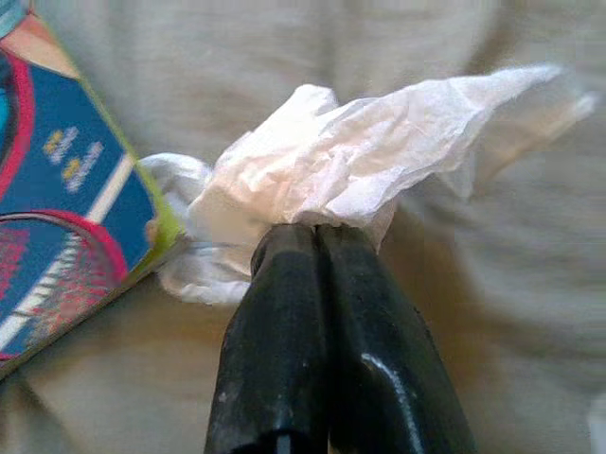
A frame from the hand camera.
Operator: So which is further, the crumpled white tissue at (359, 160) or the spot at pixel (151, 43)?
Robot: the spot at pixel (151, 43)
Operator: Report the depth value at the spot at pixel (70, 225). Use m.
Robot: 0.101 metres
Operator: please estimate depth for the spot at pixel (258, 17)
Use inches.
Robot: 5.3 inches
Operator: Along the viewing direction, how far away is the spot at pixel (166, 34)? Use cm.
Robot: 13.1 centimetres
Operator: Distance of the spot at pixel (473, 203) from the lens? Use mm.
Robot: 118 millimetres
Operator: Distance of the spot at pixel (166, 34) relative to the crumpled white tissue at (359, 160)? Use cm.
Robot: 8.6 centimetres
